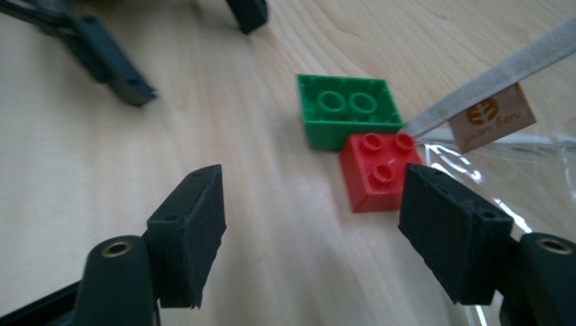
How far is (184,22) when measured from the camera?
0.190m

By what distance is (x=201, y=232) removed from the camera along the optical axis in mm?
70

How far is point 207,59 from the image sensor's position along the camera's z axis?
6.87 inches

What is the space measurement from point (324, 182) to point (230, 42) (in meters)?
0.111

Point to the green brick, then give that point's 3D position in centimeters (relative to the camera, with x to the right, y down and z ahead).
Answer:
(347, 116), at (2.9, -2.2, 14.2)

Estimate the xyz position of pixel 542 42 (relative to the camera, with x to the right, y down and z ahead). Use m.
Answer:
(0.090, -0.042, 0.103)

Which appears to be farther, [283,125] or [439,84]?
[439,84]

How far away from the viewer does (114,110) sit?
143mm

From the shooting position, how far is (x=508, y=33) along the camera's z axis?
10.02 inches

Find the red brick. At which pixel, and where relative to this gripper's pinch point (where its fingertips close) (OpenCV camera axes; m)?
(376, 169), offset (0.029, -0.004, 0.012)

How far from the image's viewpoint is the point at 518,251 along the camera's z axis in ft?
0.207

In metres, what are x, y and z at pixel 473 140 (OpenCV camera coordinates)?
(0.083, -0.010, 0.131)

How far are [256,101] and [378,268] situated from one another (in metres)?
0.103

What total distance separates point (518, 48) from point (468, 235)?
0.839 feet

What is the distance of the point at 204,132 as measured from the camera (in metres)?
0.145

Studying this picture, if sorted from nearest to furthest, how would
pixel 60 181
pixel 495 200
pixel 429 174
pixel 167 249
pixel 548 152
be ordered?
1. pixel 167 249
2. pixel 429 174
3. pixel 60 181
4. pixel 495 200
5. pixel 548 152

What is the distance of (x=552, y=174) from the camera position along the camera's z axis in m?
0.169

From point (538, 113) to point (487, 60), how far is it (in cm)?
5.5

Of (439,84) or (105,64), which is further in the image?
(439,84)
